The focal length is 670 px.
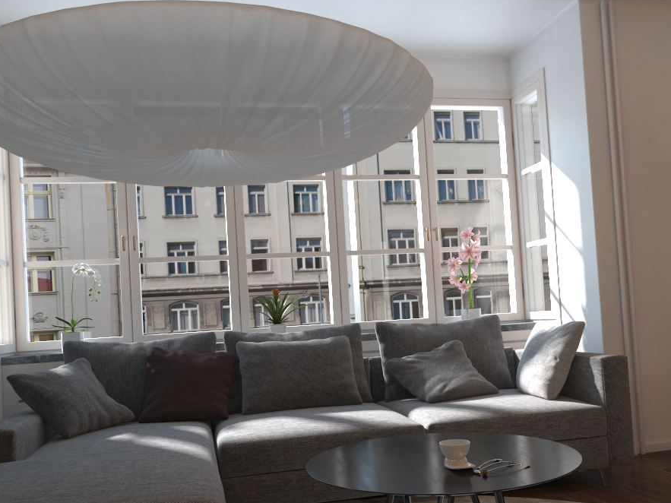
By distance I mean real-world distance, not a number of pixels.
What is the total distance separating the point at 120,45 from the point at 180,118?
10.5 inches

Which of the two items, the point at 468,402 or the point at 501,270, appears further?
the point at 501,270

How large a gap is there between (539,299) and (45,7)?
2808 centimetres

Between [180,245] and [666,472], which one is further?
[180,245]

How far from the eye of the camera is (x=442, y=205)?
54.5m

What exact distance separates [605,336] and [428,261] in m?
1.33

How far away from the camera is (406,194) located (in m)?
55.3

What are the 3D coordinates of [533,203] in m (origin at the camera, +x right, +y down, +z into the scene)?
(8.93, -2.17, 30.16)

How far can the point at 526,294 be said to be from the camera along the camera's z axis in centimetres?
488

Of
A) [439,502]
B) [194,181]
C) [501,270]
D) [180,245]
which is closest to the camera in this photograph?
[439,502]

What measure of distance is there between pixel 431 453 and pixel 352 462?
0.26 m

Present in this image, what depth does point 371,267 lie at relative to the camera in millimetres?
55247

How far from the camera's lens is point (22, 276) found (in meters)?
4.24

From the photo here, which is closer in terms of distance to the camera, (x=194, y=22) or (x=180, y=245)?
(x=194, y=22)

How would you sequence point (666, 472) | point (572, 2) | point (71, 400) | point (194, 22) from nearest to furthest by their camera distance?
point (194, 22) < point (71, 400) < point (666, 472) < point (572, 2)

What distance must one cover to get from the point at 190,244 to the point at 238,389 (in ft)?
188

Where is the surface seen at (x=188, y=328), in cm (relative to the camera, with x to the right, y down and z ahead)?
(-1282, 677, 5890)

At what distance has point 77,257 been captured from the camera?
58.7 metres

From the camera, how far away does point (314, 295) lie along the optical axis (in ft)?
190

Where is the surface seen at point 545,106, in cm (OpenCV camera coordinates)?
(142, -97, 456)

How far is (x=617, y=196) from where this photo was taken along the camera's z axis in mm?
4040

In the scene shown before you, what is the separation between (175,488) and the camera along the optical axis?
2.07 metres

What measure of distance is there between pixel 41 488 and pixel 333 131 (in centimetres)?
145
